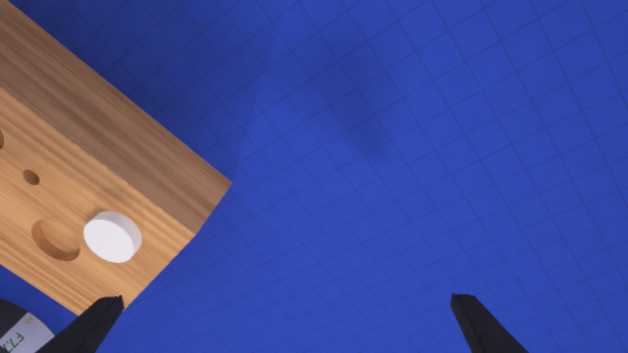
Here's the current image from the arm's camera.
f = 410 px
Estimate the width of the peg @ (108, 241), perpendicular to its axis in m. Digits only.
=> 0.02
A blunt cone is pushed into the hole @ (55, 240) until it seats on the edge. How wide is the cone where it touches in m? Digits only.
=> 0.02
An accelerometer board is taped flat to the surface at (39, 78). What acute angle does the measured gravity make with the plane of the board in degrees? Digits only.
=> 0
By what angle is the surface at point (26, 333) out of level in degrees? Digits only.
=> 88
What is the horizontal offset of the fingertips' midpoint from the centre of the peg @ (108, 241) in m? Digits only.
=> 0.08
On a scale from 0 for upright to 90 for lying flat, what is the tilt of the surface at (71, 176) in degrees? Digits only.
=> 90
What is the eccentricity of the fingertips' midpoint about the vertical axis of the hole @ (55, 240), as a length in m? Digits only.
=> 0.11
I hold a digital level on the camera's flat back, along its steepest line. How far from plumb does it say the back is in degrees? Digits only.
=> 59
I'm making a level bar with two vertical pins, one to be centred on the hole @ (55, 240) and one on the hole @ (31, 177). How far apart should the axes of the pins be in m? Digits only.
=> 0.03
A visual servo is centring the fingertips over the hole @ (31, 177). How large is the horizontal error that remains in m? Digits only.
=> 0.11
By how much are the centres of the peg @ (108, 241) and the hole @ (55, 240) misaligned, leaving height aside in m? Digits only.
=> 0.03
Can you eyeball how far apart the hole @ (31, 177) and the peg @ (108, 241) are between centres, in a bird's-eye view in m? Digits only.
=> 0.04
